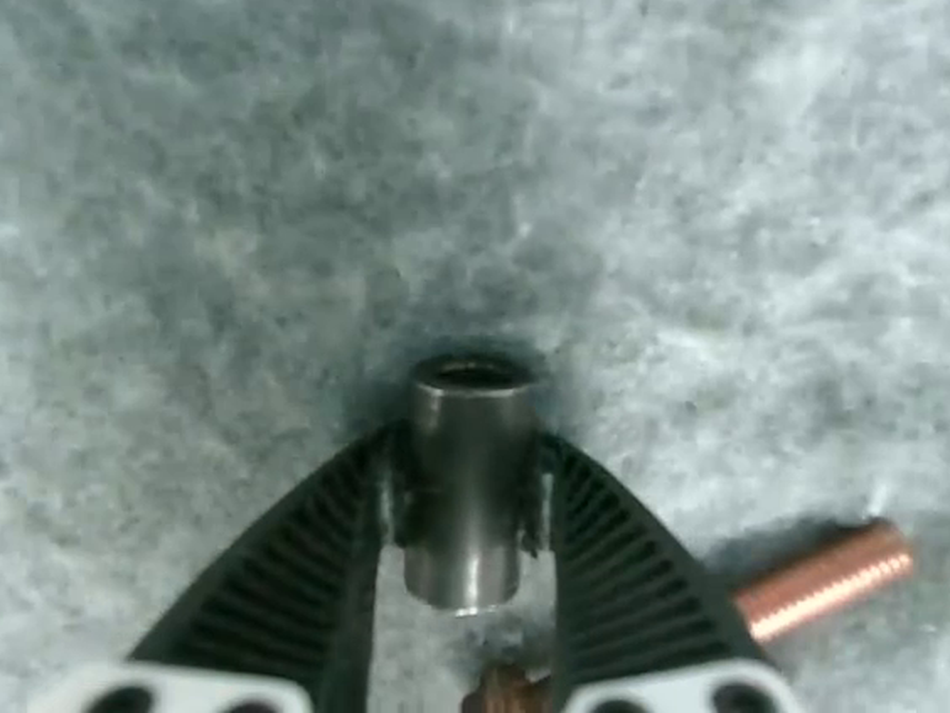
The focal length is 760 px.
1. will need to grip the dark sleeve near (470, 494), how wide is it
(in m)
0.024 meters.
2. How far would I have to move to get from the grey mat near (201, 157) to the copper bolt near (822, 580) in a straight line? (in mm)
115 millimeters.
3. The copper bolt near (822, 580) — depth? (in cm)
12.0 centimeters.
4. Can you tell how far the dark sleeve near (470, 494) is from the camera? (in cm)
10.8 centimeters.
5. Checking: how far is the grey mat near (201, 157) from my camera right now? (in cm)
11.1 centimeters.
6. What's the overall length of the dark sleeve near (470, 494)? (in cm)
3.8 centimeters.
